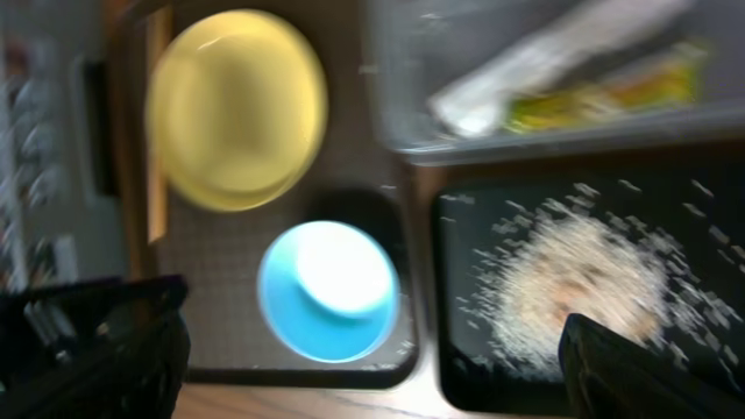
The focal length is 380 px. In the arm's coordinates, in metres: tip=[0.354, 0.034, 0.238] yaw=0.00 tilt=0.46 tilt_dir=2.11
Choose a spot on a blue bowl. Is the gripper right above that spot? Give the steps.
Blue bowl: at (332, 332)
Going straight down, the gripper lands at: (439, 236)
Gap right in the picture ≈ -0.095 m
Gap up in the picture ≈ -0.089 m
Picture right, in the arm's axes = (cos(yaw), sin(yaw)) = (cos(0.00), sin(0.00)) = (1.000, 0.000)
Picture up, in the arm's axes = (-sin(yaw), cos(yaw)) = (0.000, 1.000)
Move = gap right × picture right + gap up × picture up = -0.095 × (1.000, 0.000) + (-0.089) × (0.000, 1.000) = (-0.095, -0.089) m
Goal = tip + move = (0.354, 0.034) + (-0.095, -0.089) = (0.259, -0.055) m
Distance to move = √((-0.095)² + (-0.089)²) = 0.130 m
Lined up (within 0.02 m)? 0.130 ≥ 0.02, so no
